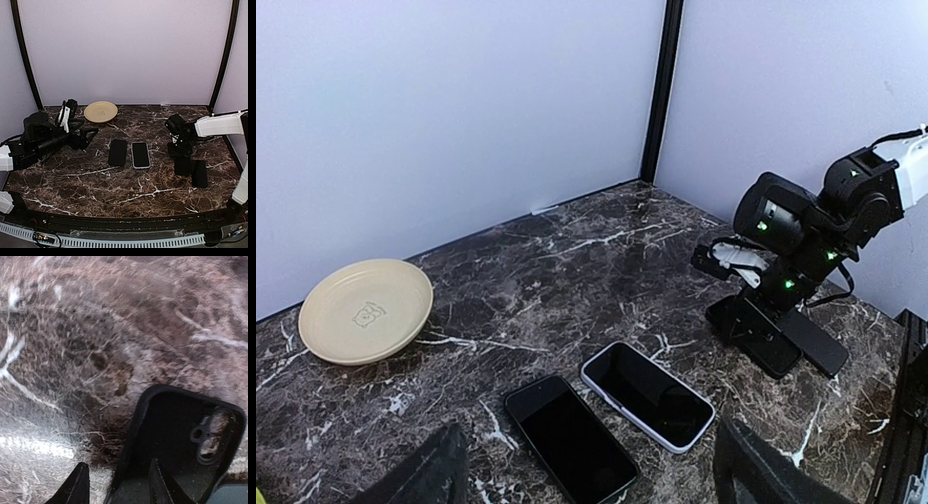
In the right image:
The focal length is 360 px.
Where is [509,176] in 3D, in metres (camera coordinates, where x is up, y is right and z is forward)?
(0.145, -0.140, 0.653)

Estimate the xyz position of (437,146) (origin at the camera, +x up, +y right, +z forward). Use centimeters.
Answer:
(17.0, -23.3, 52.4)

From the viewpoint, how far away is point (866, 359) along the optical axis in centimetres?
43.1

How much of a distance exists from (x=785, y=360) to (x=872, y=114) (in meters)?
0.490

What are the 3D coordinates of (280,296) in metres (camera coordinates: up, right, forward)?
(-0.067, -0.475, 0.423)

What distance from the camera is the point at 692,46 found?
0.727 metres

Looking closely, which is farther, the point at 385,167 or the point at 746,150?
the point at 746,150

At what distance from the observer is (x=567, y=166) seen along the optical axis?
2.459 feet

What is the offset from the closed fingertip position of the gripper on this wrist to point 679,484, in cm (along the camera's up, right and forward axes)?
(-17.3, 9.2, 20.4)

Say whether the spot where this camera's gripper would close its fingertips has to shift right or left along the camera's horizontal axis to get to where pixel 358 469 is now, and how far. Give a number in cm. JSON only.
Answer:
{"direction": "left", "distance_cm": 22.6}

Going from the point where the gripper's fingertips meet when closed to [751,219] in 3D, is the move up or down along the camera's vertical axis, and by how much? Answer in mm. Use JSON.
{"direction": "up", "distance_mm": 86}

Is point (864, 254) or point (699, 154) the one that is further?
point (699, 154)

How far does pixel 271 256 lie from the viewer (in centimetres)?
39.1

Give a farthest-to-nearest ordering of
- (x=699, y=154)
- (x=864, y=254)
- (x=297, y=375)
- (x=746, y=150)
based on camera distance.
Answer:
(x=699, y=154) → (x=746, y=150) → (x=864, y=254) → (x=297, y=375)

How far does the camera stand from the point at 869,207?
0.254 meters

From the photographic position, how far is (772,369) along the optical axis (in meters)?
0.412

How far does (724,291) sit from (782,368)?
0.170 m

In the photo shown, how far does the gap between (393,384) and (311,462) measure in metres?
0.138

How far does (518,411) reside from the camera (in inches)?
13.52

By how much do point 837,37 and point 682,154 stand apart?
1.574ft

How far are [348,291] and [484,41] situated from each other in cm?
43.5

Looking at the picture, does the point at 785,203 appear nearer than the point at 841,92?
Yes

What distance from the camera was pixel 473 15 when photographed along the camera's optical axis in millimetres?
450

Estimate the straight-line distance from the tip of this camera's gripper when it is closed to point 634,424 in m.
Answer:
0.295

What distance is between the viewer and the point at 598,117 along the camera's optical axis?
29.07 inches

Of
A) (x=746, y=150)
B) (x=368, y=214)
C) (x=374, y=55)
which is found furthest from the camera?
(x=746, y=150)

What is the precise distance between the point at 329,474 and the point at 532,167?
60.2 centimetres
